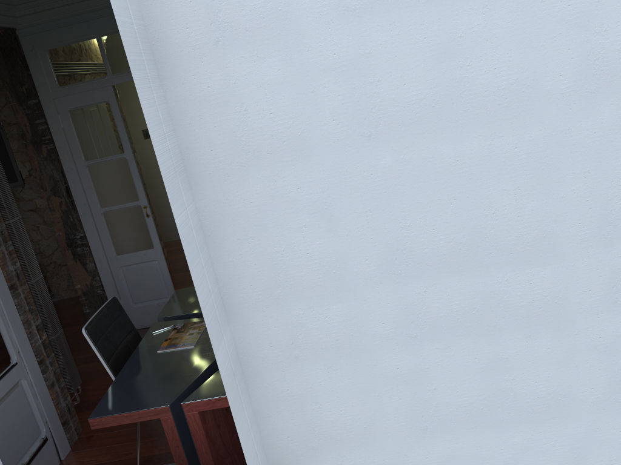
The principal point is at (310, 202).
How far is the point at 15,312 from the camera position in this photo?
10.4ft

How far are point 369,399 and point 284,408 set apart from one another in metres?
0.29

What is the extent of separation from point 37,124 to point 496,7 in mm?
4181

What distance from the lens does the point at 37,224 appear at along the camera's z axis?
240 inches

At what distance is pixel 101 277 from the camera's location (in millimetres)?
4877

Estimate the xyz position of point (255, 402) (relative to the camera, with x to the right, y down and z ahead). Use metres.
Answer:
(-0.19, 0.68, 1.82)

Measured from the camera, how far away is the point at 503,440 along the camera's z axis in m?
1.82

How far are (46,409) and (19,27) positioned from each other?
298 centimetres

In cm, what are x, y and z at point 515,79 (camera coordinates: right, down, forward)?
(58, -35, 151)

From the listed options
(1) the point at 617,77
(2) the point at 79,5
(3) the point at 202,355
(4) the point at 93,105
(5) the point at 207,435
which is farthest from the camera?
(4) the point at 93,105

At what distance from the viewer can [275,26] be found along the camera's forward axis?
150 centimetres

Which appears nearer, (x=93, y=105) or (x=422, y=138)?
(x=422, y=138)

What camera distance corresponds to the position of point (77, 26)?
14.1 feet

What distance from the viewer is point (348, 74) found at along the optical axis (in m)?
1.53

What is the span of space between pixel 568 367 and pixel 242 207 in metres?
1.17

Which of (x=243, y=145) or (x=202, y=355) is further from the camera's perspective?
(x=202, y=355)

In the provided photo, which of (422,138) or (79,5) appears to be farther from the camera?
(79,5)

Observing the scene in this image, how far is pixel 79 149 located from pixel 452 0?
12.8 feet

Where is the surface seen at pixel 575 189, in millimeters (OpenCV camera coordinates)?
(783, -39, 1586)

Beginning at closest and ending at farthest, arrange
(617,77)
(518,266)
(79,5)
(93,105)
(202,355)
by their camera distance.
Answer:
(617,77), (518,266), (202,355), (79,5), (93,105)

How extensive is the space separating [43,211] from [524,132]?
5.79m

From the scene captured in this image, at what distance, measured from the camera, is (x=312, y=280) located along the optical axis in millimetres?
1695

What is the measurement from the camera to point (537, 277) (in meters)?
1.66
